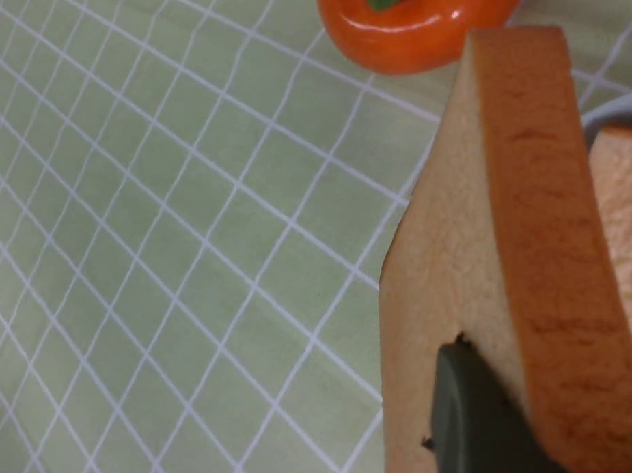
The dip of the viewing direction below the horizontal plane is 53°.
